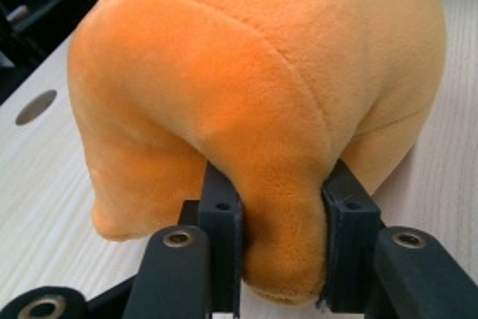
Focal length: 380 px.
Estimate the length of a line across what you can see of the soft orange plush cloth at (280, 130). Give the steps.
Real span ≈ 9.6 cm
Edge pixels: (80, 130), (418, 130)
Span in pixels = 418 - 80 = 338 px
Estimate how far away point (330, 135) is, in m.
0.079
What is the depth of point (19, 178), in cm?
28.7
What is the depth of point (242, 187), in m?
0.082
